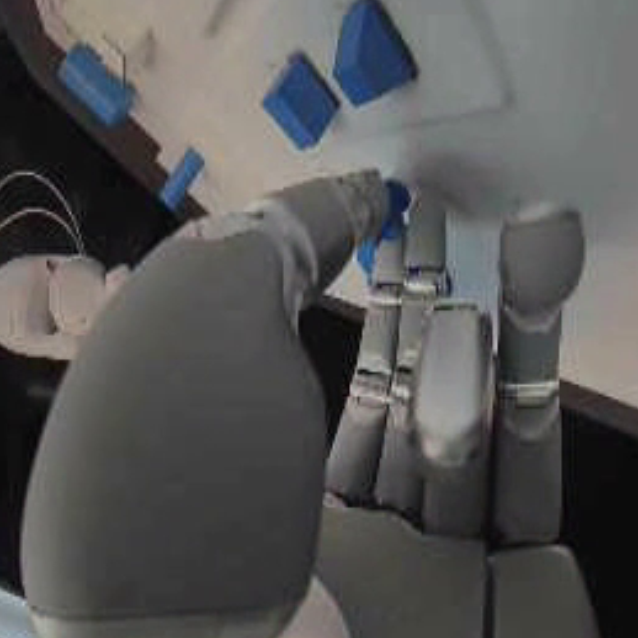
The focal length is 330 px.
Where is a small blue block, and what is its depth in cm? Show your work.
Pixel: (370, 52)
Endpoints: (346, 12), (386, 92)
Size in the image = √((386 - 346)² + (92 - 12)²) = 89 px
True size ≈ 2.1 cm
Distance = focal length · true size / size in the image = 330 · 2.1 / 89 = 7.8 cm
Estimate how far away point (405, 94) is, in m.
0.09
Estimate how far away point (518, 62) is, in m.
0.07
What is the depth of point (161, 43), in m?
0.15
